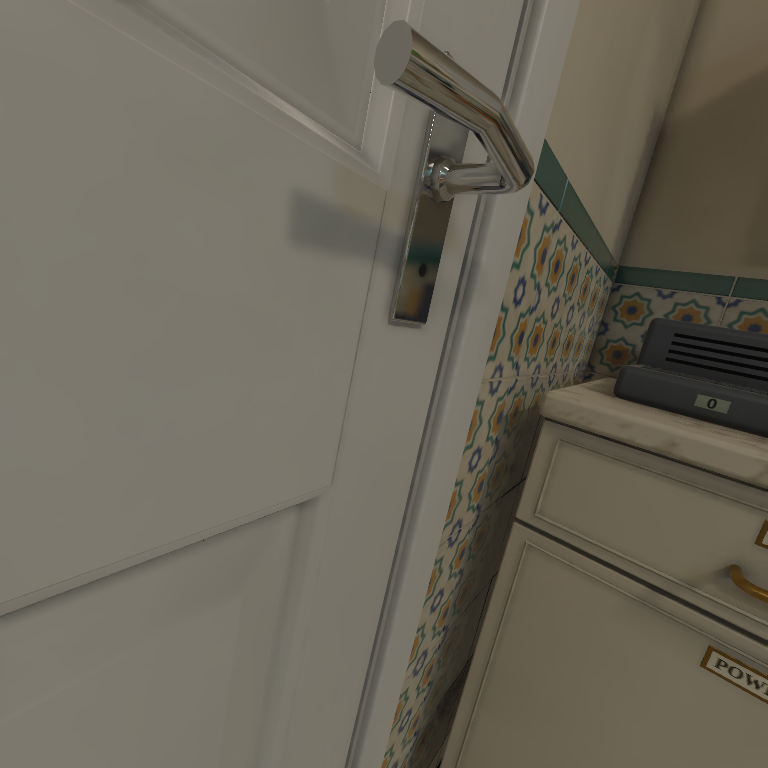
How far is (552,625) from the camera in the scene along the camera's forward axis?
17.97 inches

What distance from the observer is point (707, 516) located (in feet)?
1.203

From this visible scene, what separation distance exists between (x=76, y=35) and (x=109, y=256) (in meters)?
0.056

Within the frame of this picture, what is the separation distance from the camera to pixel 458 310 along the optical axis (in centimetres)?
31.2

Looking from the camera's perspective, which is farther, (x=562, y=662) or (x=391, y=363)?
(x=562, y=662)

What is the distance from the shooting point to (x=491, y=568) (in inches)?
27.63

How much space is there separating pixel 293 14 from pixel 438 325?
0.633ft

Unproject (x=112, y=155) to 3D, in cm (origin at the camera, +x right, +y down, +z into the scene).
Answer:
(-8.2, -6.9, 11.7)

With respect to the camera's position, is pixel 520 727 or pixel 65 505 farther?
pixel 520 727

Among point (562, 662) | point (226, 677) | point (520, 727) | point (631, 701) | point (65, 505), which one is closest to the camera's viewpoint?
point (65, 505)

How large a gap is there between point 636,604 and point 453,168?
45.7 centimetres

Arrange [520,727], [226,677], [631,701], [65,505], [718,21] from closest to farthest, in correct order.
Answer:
1. [65,505]
2. [226,677]
3. [631,701]
4. [520,727]
5. [718,21]

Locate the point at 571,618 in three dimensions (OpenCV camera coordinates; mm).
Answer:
(215, 269, 443)

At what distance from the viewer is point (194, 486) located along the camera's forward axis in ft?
0.560

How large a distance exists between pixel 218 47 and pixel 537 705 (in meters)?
0.659

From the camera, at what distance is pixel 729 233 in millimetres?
734

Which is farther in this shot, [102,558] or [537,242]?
[537,242]

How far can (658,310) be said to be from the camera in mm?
804

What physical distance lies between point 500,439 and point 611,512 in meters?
0.152

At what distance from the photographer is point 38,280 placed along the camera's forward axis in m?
0.111

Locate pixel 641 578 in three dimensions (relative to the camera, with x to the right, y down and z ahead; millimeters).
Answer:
(267, 202, 401)

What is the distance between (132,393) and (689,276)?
96.7cm

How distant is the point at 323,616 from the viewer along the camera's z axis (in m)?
0.286
